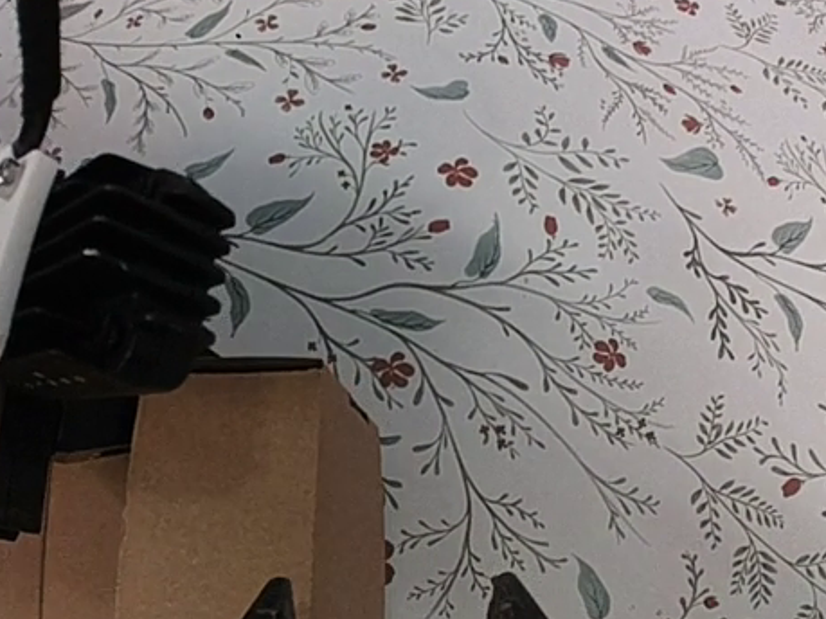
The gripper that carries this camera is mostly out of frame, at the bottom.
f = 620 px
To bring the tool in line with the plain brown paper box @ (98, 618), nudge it left.
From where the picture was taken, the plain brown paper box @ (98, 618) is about one hundred ninety millimetres away.
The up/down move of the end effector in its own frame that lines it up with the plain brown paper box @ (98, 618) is one hundred six millimetres down.
